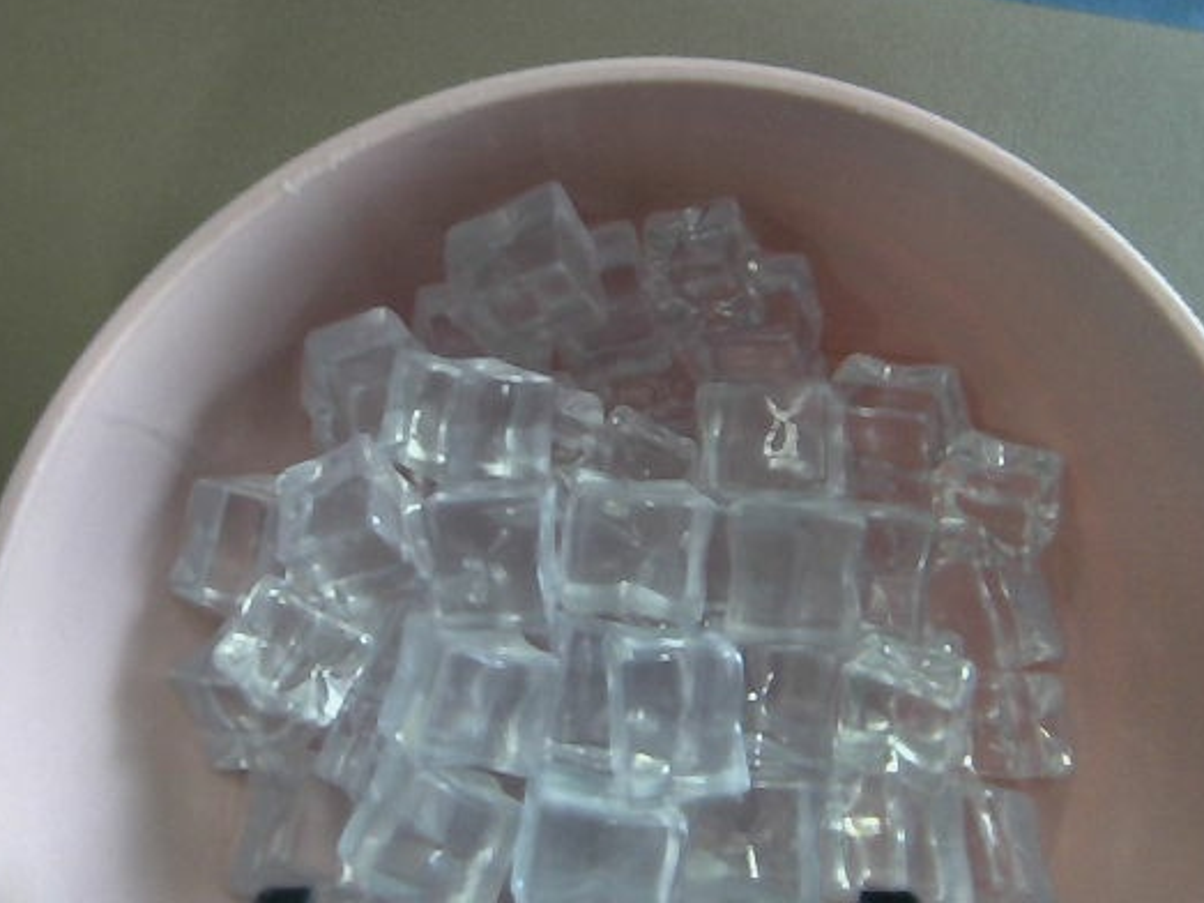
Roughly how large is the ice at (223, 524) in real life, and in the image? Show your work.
True span ≈ 2.6 cm
Edge pixels: (223, 477), (223, 613)
Span in the image = 613 − 477 = 136 px
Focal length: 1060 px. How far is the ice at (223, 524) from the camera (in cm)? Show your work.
Distance from the camera = focal length × true span / span in the image = 1060 × 2.6 / 136 = 20.3 cm
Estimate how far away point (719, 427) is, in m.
0.201
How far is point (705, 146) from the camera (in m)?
0.173
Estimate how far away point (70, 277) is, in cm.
24.4
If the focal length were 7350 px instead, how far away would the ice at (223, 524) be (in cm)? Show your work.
Distance from the camera = focal length × true span / span in the image = 7350 × 2.6 / 136 = 140.5 cm
